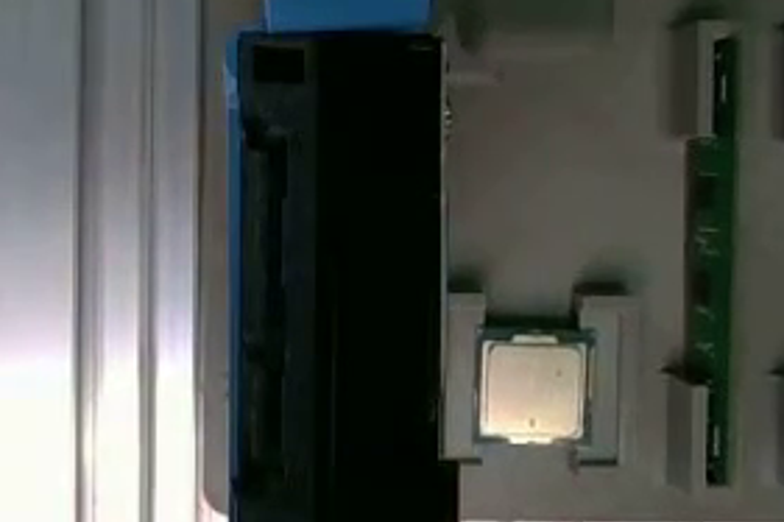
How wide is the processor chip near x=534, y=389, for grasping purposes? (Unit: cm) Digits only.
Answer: 3.3
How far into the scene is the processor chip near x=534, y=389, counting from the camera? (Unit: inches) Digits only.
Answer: 13.5
